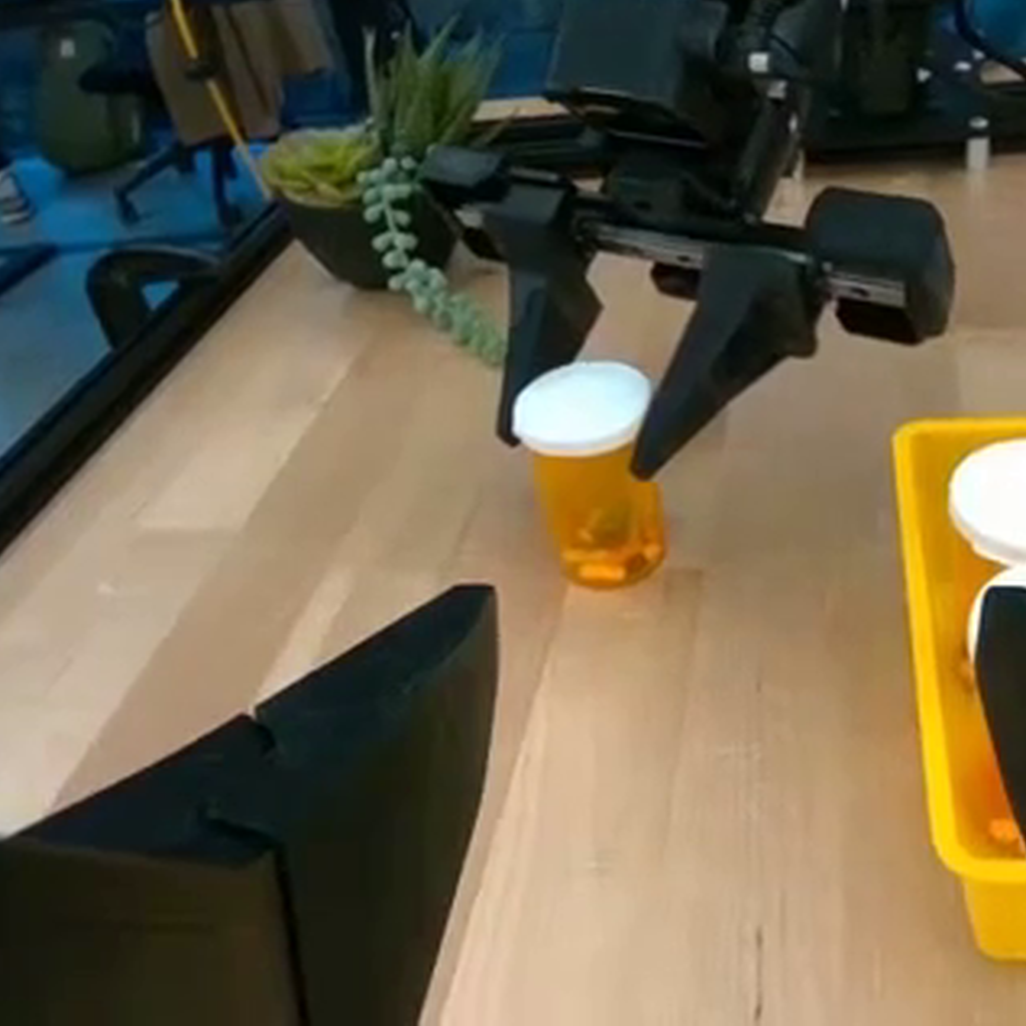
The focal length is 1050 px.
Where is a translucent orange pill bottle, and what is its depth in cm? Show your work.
Position in the image: (580, 409)
Opposite edges: (576, 363), (599, 588)
Size in the image = sqrt((599 - 576)**2 + (588 - 363)**2) = 226 px
Real size ~ 7.9 cm
Depth = focal length * real size / size in the image = 1050 * 7.9 / 226 = 36.7 cm
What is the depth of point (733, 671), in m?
0.328
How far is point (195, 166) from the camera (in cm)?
343.2
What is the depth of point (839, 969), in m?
0.248
